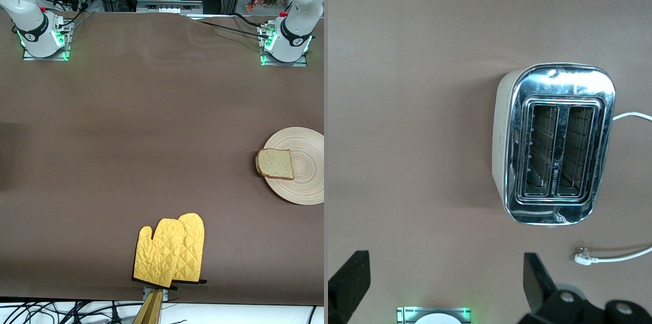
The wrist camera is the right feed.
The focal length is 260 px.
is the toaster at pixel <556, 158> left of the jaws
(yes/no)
no
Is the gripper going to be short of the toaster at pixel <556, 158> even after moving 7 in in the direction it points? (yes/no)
yes
